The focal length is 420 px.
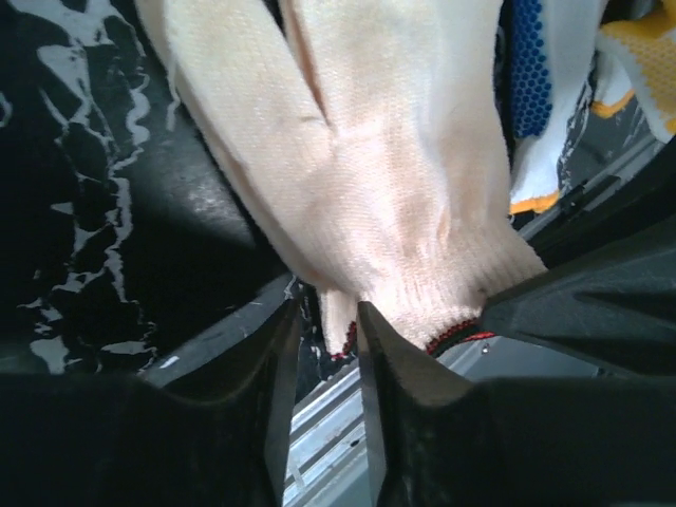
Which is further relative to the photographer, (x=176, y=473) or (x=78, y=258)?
(x=78, y=258)

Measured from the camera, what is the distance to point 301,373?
191mm

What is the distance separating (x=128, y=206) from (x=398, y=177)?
8.7 cm

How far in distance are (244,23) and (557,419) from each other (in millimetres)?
115

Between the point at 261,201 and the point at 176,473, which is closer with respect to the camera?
the point at 176,473

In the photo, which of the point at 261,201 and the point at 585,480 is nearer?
the point at 585,480

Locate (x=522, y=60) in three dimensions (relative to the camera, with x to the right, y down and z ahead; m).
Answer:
(0.092, -0.094, 0.196)

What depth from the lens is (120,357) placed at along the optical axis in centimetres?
12.8

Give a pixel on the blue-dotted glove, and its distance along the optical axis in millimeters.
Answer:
(533, 86), 200 millimeters

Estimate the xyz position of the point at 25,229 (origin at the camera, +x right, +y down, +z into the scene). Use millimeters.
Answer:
(-74, -7, 99)

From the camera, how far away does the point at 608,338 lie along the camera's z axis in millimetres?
152

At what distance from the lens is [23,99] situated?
91 millimetres

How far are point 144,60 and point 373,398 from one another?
10.0cm

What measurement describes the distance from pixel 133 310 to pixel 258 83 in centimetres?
7.6

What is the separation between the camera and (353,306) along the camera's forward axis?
0.541 feet

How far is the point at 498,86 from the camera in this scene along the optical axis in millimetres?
210

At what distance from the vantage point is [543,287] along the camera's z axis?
0.486 feet

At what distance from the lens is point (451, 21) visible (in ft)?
0.478
